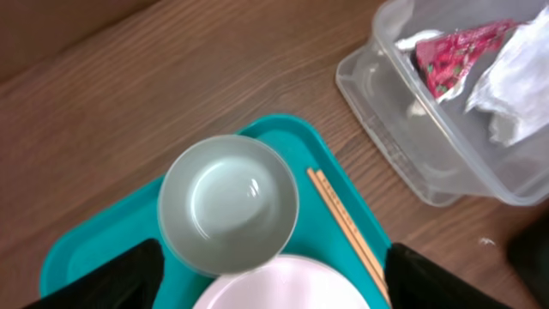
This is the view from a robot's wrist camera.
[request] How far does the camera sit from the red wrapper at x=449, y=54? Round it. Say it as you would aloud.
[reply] twenty-eight centimetres
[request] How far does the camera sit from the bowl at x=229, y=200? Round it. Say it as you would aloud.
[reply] twenty-eight centimetres
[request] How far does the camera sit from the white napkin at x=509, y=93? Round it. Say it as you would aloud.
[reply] thirty centimetres
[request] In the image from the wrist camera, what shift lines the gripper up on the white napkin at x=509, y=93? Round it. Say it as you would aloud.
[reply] twenty-five centimetres to the right; zero centimetres up
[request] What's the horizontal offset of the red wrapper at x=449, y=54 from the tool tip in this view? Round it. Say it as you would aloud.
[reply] seventeen centimetres to the right
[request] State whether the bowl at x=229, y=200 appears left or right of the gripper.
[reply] left
